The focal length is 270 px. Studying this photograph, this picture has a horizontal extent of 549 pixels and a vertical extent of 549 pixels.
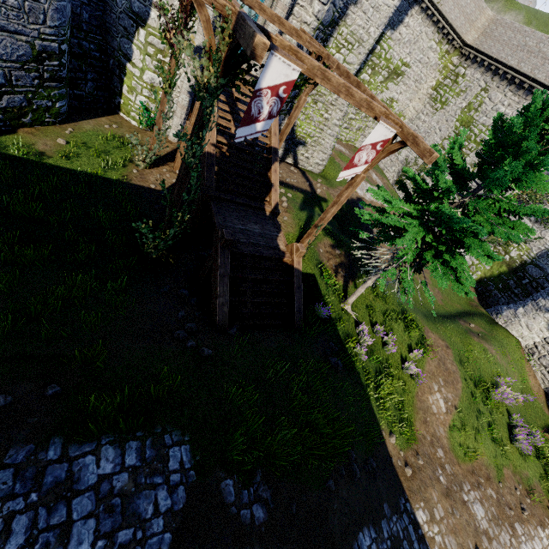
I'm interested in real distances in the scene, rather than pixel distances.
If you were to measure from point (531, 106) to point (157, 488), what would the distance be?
1267 centimetres

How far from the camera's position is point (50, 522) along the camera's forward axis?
11.5 ft

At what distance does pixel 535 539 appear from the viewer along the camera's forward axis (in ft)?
37.2

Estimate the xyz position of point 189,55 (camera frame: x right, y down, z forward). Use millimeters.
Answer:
(-1743, -4476, 5605)

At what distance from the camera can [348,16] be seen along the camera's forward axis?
55.2 ft

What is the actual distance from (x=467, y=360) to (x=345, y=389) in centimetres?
1098

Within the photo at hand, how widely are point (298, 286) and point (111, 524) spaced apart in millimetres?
7773

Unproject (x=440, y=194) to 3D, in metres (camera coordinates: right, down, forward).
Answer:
(5.75, -2.78, 9.52)

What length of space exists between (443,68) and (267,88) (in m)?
34.7

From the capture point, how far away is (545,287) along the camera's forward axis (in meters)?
21.8

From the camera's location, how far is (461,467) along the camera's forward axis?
38.2 ft

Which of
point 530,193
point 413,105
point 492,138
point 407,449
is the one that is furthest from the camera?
point 413,105

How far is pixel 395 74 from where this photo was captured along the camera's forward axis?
28781mm

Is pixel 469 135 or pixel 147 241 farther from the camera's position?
pixel 469 135

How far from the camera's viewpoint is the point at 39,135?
1139cm

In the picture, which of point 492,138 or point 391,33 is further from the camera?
point 391,33

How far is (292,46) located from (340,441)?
9.34m

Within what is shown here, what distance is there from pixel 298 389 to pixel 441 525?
7.27 metres

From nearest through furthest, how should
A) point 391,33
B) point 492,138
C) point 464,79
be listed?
1. point 492,138
2. point 391,33
3. point 464,79

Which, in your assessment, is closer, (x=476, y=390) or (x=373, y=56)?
(x=476, y=390)

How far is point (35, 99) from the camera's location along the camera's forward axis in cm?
1088

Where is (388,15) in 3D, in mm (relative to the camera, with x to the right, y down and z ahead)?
(7194, -16371, 17375)

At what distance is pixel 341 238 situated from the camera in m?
17.5
